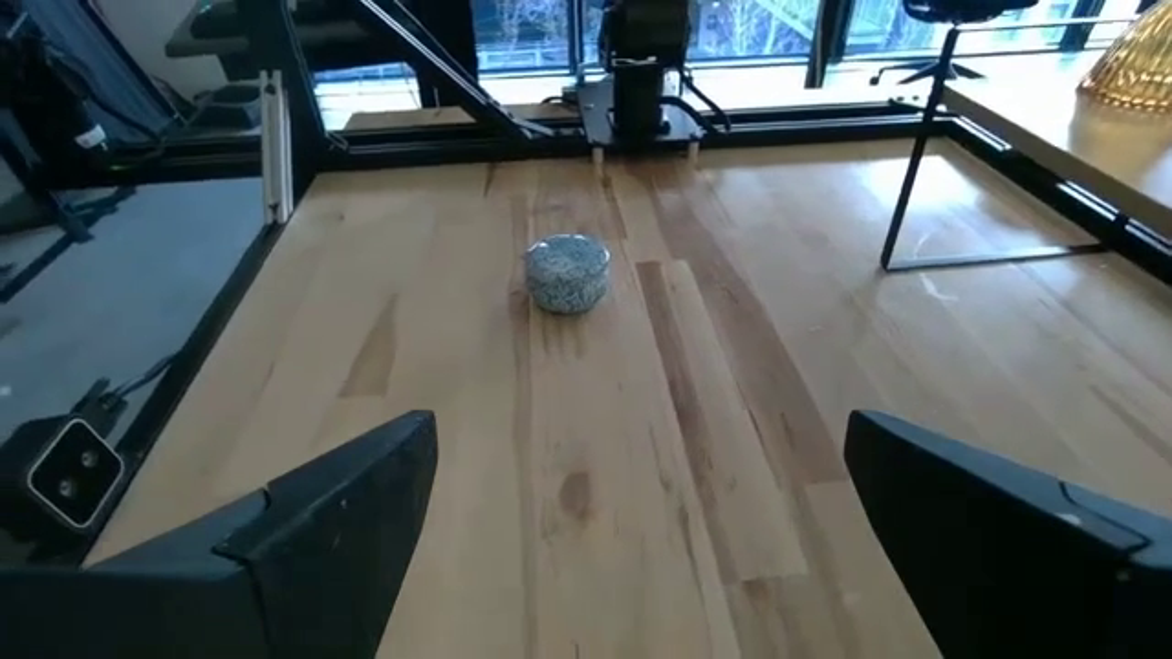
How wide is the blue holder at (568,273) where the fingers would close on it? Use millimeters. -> 63
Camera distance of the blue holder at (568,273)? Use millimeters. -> 421
